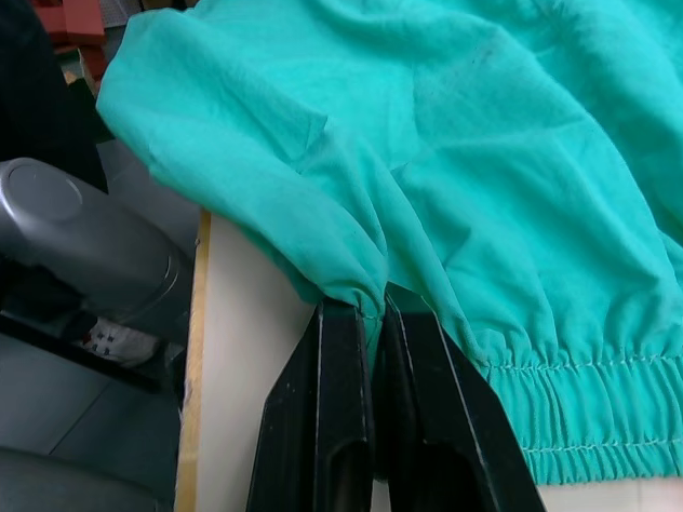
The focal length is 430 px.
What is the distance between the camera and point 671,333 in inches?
3.63

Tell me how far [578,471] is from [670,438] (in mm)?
21

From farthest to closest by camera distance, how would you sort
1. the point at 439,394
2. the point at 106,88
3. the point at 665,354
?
the point at 106,88 → the point at 665,354 → the point at 439,394

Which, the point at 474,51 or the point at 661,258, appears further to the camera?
the point at 474,51

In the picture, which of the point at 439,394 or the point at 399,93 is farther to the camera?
the point at 399,93

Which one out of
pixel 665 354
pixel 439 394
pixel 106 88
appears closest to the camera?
pixel 439 394

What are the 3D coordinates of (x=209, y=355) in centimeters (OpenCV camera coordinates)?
(-3.4, 2.6, 10.9)

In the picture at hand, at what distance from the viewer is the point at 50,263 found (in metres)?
0.34

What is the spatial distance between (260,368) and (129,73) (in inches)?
4.10

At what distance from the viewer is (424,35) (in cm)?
14.5

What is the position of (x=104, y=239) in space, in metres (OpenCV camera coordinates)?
(-0.202, -0.014, 0.362)

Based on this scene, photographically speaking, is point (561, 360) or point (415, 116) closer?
point (561, 360)

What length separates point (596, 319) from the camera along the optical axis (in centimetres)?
9.7

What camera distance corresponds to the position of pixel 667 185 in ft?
0.37

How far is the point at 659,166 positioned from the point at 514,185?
4.0cm

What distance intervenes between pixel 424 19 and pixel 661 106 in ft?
0.26

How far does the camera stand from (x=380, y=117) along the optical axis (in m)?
0.13

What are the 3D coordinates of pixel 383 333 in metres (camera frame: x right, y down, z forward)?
(0.008, 0.014, 0.077)

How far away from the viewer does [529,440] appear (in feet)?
0.28

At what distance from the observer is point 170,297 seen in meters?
0.41

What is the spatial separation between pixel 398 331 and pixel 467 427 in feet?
0.06

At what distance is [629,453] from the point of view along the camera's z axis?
84 millimetres

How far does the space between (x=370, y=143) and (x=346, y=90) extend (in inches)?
1.02
